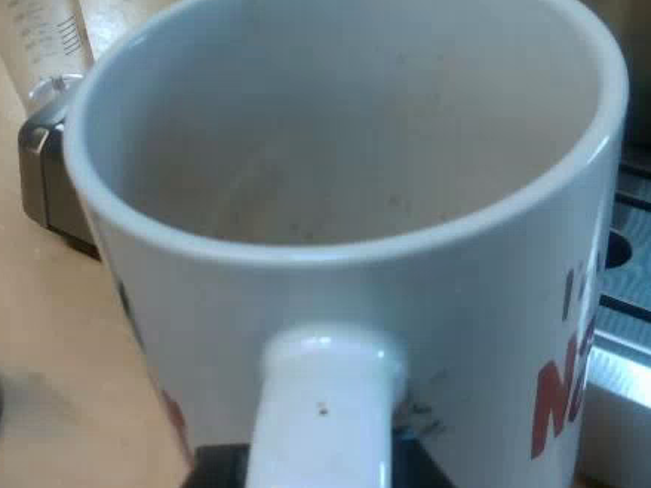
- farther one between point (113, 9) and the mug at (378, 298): point (113, 9)
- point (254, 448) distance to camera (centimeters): 10.1
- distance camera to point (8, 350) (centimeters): 36.7
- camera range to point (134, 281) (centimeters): 12.9
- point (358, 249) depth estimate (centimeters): 11.0
